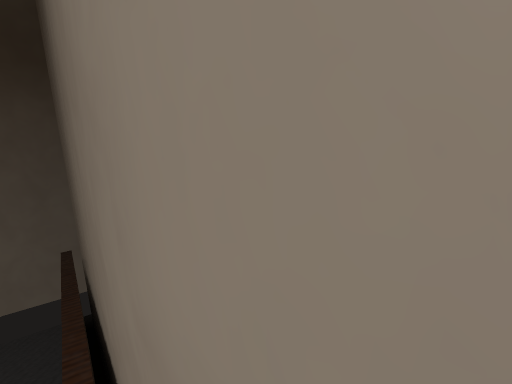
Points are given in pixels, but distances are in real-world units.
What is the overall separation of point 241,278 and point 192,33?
0.433 feet

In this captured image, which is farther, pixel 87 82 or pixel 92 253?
pixel 92 253

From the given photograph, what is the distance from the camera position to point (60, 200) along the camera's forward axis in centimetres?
404.6

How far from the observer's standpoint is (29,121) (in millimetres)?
3832

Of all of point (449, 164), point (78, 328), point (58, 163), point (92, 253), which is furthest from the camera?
point (58, 163)

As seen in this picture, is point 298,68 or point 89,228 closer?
point 298,68

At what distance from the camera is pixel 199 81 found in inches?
6.31

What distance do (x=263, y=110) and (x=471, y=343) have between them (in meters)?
0.09

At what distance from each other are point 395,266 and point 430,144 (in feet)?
0.11

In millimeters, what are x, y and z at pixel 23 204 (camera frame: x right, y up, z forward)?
(-2991, -161, 3829)

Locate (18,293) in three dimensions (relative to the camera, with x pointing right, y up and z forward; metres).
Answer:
(-3.059, -1.307, 3.833)

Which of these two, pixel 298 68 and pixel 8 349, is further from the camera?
pixel 8 349

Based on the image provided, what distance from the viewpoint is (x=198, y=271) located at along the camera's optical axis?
20.7 cm

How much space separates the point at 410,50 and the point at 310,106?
34 mm

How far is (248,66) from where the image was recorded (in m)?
0.12

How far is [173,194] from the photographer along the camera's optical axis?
0.23m

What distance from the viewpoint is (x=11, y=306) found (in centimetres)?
379.8

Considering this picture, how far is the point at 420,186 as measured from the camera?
0.231ft

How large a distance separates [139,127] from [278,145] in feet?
0.70

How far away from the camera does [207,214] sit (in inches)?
7.04

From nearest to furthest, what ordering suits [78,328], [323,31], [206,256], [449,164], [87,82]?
[449,164], [323,31], [206,256], [87,82], [78,328]

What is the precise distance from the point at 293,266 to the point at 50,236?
480.7 cm

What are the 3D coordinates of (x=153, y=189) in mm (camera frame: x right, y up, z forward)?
(-95, 2, 275)
